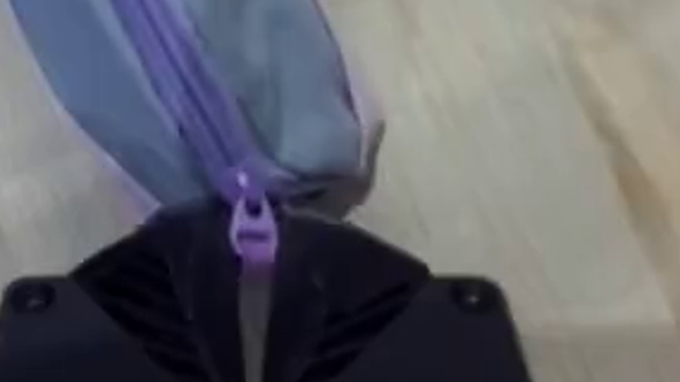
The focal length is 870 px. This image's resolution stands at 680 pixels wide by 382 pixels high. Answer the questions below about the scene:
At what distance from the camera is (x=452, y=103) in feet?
0.944

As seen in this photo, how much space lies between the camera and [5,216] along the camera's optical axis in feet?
0.939

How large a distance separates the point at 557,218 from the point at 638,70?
5.4cm

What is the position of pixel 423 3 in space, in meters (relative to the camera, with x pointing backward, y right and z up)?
(-0.290, 0.027, 0.062)

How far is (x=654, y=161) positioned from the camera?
286 millimetres

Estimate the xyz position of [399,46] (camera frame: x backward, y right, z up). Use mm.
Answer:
(-289, 19, 48)

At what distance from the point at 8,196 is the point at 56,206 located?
0.017 metres

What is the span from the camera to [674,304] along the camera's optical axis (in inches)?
11.14

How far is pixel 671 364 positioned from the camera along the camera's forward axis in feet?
0.925

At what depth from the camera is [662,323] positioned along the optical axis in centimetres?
28.3

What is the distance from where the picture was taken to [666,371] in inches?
11.09

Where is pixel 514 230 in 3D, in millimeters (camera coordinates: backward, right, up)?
(-285, 54, -12)

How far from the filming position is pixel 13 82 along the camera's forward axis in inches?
11.40

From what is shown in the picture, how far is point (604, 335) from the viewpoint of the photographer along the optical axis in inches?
11.12
